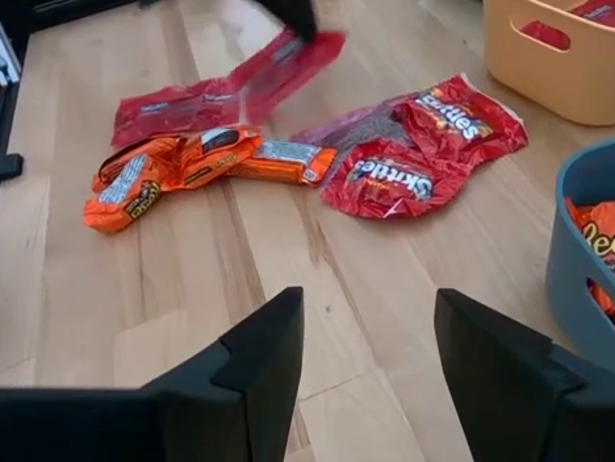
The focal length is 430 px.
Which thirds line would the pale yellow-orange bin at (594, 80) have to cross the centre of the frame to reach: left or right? left
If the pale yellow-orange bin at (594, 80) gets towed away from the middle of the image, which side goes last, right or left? left
